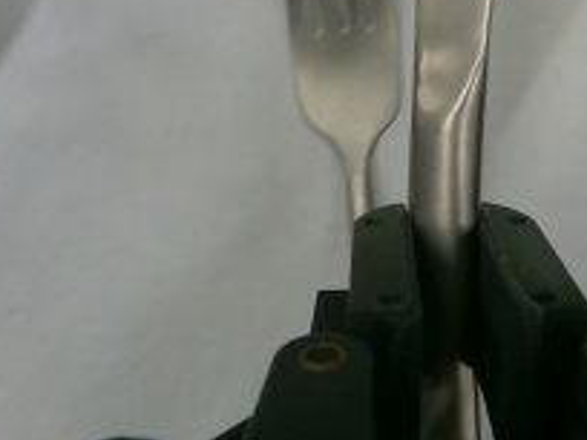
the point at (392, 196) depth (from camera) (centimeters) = 13.9
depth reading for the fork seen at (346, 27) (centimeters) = 14.0
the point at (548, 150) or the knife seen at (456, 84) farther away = point at (548, 150)
